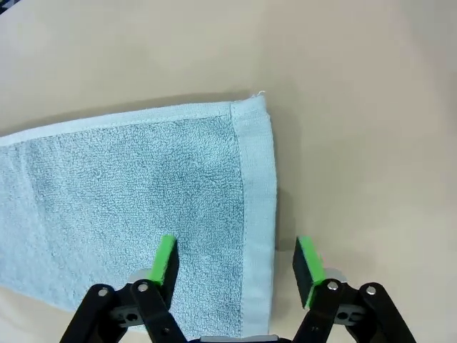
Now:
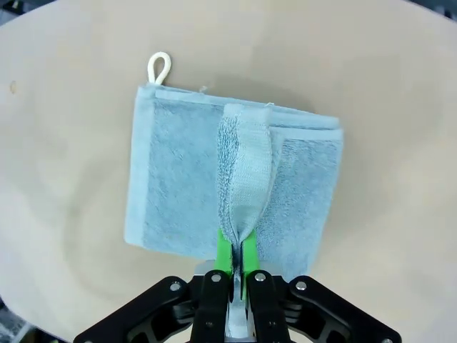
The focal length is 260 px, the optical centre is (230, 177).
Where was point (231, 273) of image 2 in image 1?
on the gripper
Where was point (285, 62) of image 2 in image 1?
[33, 101]
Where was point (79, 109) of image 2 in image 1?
out of view
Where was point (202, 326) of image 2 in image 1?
on the gripper
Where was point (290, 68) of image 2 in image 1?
[38, 108]
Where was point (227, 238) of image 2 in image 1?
moved
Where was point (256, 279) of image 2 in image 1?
on the gripper
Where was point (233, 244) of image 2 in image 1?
moved
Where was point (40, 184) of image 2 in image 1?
out of view
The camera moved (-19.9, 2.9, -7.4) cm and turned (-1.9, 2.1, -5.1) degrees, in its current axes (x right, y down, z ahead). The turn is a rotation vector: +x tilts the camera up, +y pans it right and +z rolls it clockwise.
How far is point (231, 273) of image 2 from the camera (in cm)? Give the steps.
Same point in image 1: it moves with the camera, so can't triangulate
Depth ≈ 11.0 cm
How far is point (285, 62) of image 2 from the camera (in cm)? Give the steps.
Same point in image 1: (33, 101)
Lens distortion: too large to triangulate
Depth ≈ 21.7 cm
